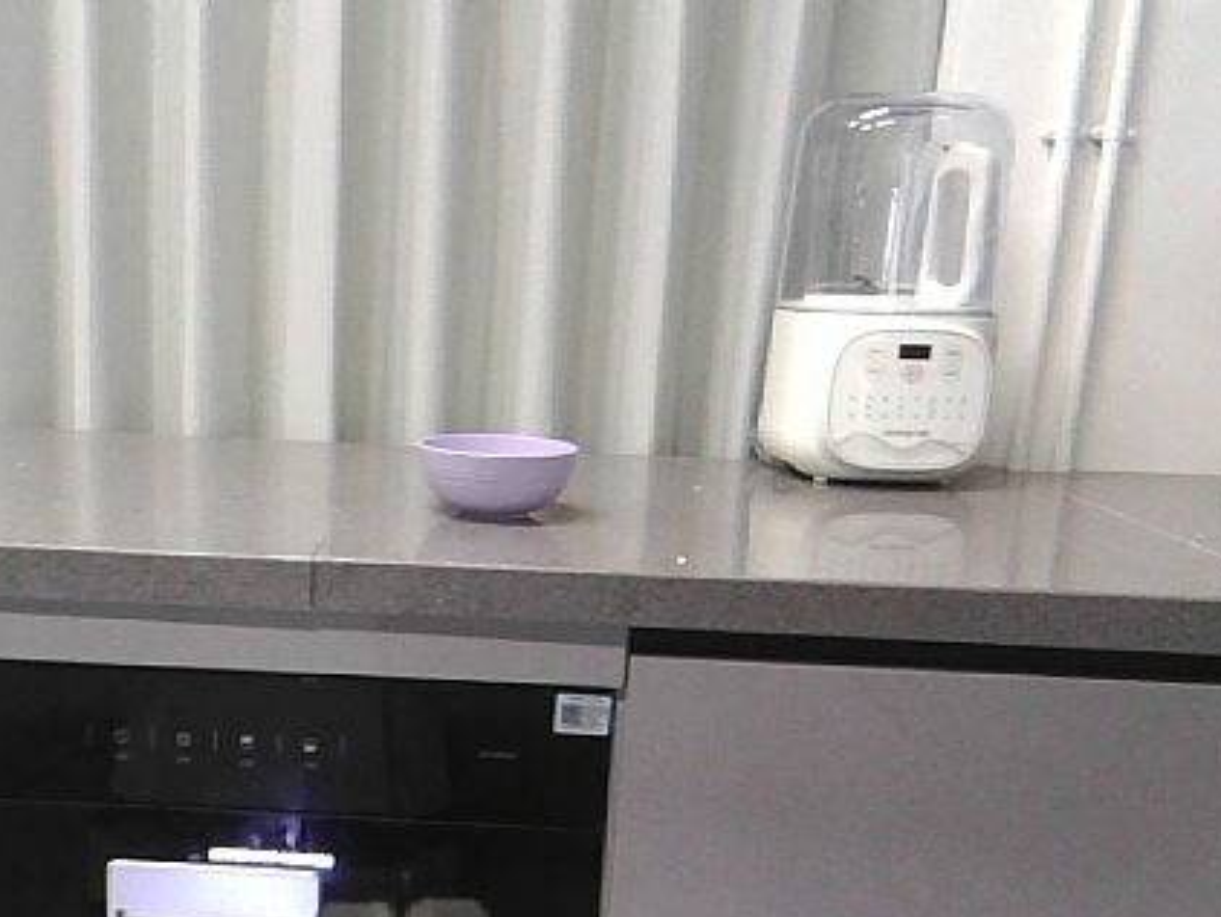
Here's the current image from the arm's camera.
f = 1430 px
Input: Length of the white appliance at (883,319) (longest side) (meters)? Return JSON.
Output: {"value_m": 0.4}
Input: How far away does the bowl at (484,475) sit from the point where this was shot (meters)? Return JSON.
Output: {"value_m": 1.1}
